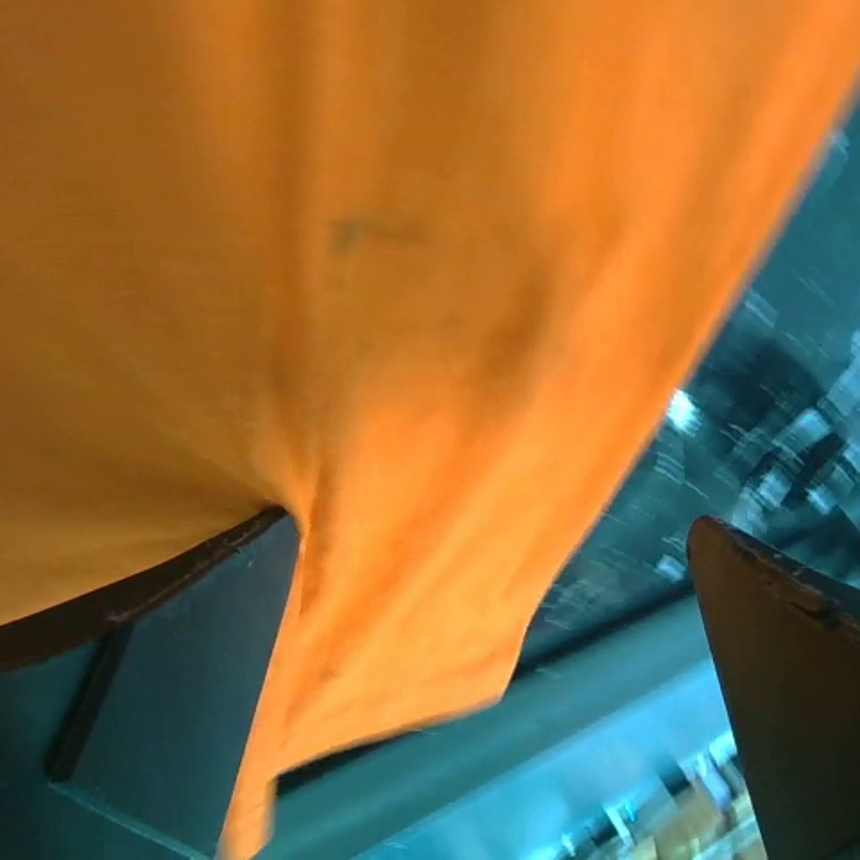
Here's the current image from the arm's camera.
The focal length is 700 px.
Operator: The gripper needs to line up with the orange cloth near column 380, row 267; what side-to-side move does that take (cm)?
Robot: Maybe 1.8 cm to the left.
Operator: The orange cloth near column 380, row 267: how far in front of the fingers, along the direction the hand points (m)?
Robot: 0.019 m in the pointing direction.
